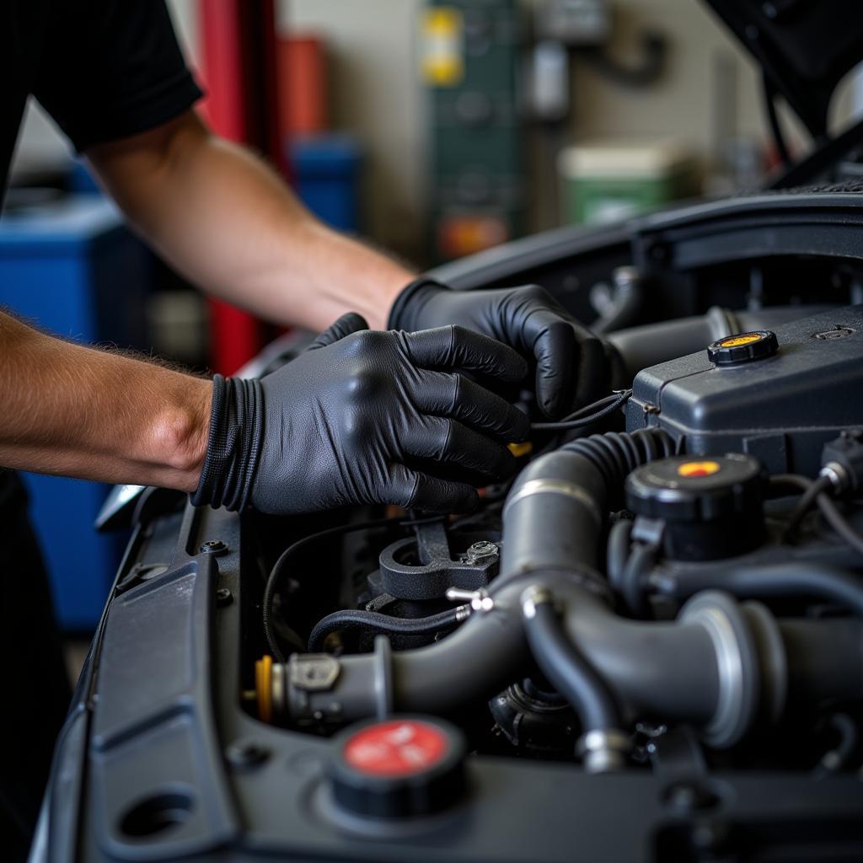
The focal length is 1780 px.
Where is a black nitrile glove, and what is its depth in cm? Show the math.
Location: (365, 423)
Opposite edges: (207, 454), (523, 376)
Span in pixels = sqrt((523 - 207)**2 + (454 - 376)**2) = 325 px
Actual span ~ 20.6 cm
Depth = focal length * actual span / span in pixels = 1780 * 20.6 / 325 = 112.8 cm
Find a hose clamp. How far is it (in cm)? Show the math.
Location: (727, 664)
Opposite edges: (717, 590), (738, 741)
Span in pixels = sqrt((738 - 717)**2 + (741 - 590)**2) = 152 px
Actual span ~ 7.2 cm
Depth = focal length * actual span / span in pixels = 1780 * 7.2 / 152 = 84.3 cm
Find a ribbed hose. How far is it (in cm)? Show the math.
Location: (571, 501)
Opposite edges: (497, 580), (657, 428)
Span in pixels = sqrt((657 - 497)**2 + (580 - 428)**2) = 221 px
Actual span ~ 12.1 cm
Depth = focal length * actual span / span in pixels = 1780 * 12.1 / 221 = 97.5 cm
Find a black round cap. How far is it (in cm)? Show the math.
Location: (397, 766)
Opposite edges: (329, 775), (463, 759)
Span in pixels = sqrt((463 - 329)**2 + (775 - 759)**2) = 135 px
Actual span ~ 6.1 cm
Depth = focal length * actual span / span in pixels = 1780 * 6.1 / 135 = 80.4 cm
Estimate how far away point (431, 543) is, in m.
1.11
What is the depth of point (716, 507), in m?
0.90
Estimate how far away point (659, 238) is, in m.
1.47
